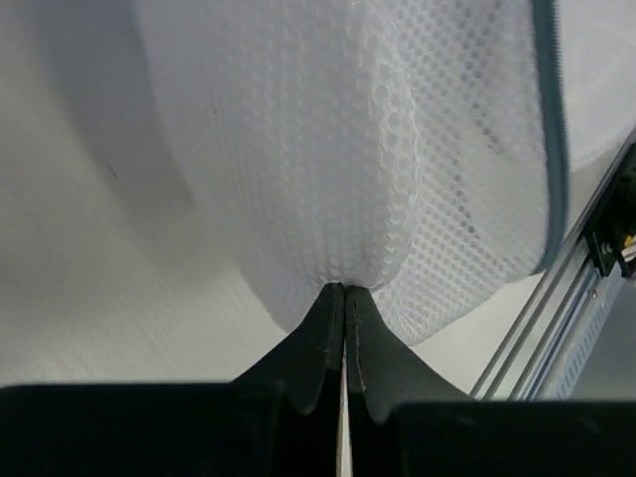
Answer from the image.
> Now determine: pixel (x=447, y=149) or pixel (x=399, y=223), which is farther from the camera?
Pixel (x=447, y=149).
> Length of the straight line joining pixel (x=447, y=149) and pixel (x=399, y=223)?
About 42 millimeters.
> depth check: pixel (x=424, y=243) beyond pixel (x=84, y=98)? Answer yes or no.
No.
